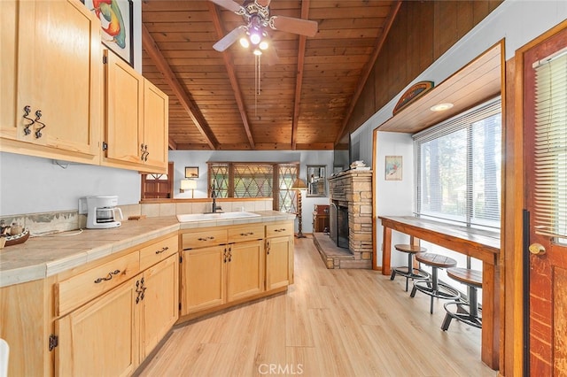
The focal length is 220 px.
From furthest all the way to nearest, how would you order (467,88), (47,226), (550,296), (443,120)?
(443,120) → (467,88) → (47,226) → (550,296)

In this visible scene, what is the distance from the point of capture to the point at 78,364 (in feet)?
3.27

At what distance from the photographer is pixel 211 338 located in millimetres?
1817

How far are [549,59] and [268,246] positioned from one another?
239 centimetres

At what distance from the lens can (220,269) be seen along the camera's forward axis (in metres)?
2.12

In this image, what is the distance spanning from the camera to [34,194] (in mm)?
1339

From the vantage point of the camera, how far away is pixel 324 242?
4477mm

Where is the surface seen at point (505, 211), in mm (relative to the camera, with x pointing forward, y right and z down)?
(1360, 1355, 143)

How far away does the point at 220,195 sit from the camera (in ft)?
20.4

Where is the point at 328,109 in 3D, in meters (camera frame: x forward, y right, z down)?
(4.96, 1.00, -1.77)

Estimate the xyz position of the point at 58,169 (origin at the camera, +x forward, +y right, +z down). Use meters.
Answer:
(1.47, -1.49, -0.13)

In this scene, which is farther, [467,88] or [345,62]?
[345,62]

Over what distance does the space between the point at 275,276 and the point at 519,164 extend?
7.22ft

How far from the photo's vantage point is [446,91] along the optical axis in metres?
2.10

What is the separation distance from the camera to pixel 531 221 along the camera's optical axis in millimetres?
1201

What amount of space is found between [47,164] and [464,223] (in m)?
3.71

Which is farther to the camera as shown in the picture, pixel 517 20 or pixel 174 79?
pixel 174 79

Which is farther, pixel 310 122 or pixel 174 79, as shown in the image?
pixel 310 122

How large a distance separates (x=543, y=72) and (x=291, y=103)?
13.0 ft

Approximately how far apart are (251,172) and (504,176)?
17.8 feet

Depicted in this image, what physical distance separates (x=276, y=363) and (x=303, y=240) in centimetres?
401

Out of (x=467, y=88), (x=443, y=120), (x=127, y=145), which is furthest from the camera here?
(x=443, y=120)

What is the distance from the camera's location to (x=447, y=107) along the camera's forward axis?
2.42 metres
